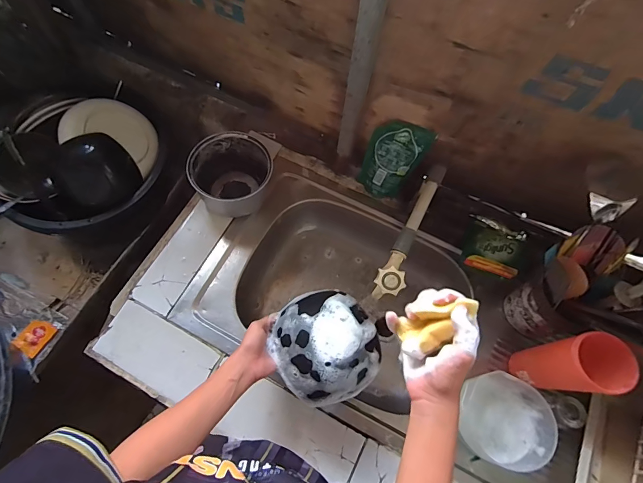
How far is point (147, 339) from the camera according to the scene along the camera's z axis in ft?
2.16

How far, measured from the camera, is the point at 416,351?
426 mm

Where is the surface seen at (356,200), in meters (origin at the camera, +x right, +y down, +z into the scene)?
(0.078, -0.096, 0.869)

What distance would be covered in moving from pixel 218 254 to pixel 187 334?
0.18m

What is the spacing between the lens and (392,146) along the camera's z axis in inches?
30.52

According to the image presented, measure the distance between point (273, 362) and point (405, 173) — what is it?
0.49 meters

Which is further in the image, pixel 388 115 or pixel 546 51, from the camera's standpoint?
pixel 388 115

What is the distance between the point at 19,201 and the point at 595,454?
123.3 centimetres

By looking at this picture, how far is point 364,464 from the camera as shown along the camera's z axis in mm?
612

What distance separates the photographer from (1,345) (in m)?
0.58

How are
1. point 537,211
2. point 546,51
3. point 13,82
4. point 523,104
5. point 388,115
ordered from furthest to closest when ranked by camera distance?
point 13,82 > point 537,211 > point 388,115 > point 523,104 > point 546,51

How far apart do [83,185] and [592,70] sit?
90.1 cm

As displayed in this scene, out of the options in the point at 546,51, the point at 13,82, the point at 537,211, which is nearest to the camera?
the point at 546,51

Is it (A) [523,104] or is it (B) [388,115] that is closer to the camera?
(A) [523,104]

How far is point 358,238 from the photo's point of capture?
0.88 m

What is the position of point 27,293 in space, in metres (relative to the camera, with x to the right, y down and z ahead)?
(-0.752, 0.132, 0.823)

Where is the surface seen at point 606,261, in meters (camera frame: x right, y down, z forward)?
(0.477, 0.036, 0.656)

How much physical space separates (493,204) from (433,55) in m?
0.40

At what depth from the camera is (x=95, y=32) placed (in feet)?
3.41

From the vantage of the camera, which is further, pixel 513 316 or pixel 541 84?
pixel 513 316

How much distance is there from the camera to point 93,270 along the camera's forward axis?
0.88 m

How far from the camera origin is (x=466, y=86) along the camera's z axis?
608 mm

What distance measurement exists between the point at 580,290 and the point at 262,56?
29.09 inches
